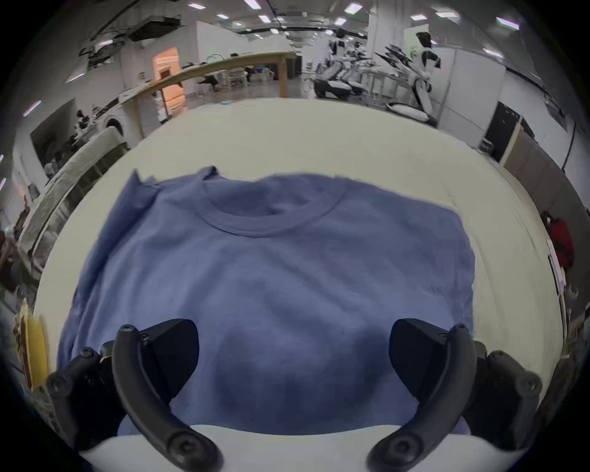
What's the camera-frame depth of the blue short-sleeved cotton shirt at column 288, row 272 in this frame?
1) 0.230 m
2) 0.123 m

2

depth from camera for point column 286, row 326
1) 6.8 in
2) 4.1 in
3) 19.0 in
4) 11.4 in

2

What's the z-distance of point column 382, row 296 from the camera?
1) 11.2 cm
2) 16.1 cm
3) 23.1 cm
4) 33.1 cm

1

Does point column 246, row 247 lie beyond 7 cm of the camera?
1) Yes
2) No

1

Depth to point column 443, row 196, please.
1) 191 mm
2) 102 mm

1

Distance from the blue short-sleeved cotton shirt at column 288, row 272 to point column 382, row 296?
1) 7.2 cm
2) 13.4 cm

1

